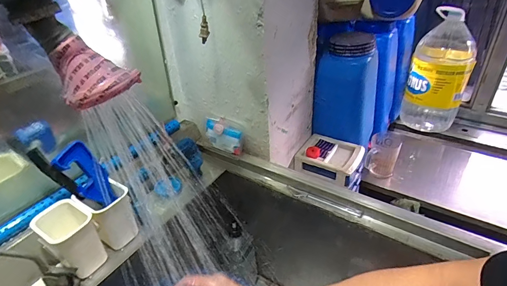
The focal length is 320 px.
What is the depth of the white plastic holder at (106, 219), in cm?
61.2
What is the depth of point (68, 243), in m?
0.526
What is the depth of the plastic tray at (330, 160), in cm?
93.1
